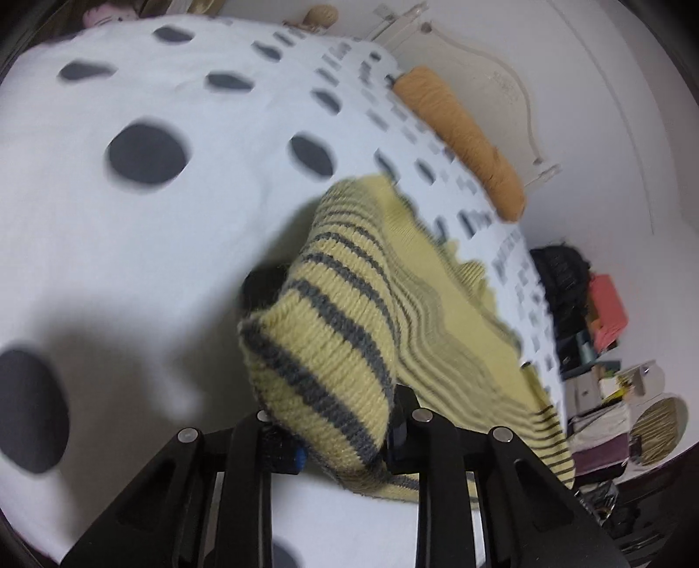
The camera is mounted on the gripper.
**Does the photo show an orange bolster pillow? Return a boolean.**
True

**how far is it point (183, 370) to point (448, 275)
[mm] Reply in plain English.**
Approximately 282 mm.

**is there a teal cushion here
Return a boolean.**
False

